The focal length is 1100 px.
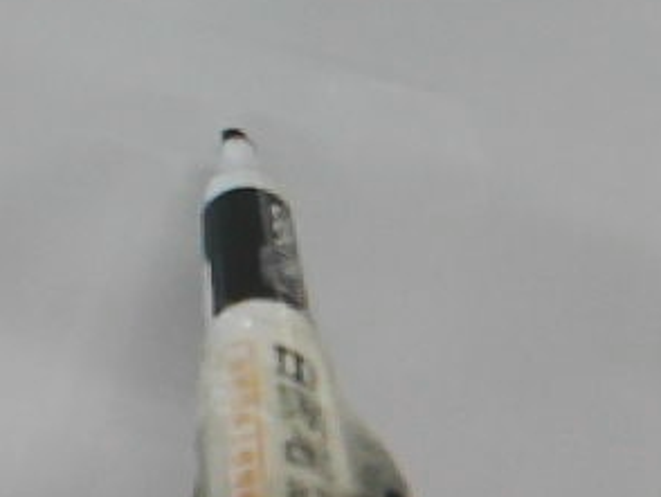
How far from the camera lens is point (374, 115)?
221mm

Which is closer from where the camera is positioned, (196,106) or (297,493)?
(297,493)

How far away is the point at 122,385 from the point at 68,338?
0.015 meters

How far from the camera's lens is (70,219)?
0.231 meters

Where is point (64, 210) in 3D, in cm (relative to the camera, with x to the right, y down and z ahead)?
(-5.6, -0.8, 23.0)

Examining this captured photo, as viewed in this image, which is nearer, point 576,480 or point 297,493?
point 297,493

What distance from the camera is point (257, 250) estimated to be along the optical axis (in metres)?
0.146

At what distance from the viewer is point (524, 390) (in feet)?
0.737

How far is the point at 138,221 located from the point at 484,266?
7.2 cm

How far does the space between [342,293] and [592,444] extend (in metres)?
0.059

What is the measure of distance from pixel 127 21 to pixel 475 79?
69mm

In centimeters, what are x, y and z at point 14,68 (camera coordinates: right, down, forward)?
(-6.4, -3.6, 22.5)

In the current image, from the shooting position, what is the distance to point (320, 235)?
22.5 centimetres

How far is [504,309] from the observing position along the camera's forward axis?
0.224m

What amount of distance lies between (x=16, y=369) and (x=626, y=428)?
5.05 inches

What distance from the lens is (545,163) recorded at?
0.722ft

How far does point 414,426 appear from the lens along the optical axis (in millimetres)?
228

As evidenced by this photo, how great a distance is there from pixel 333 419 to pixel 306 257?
106 millimetres

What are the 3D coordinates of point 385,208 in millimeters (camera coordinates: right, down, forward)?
(11, -8, 223)

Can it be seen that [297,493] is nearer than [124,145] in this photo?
Yes

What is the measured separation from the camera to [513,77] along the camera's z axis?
21.8cm
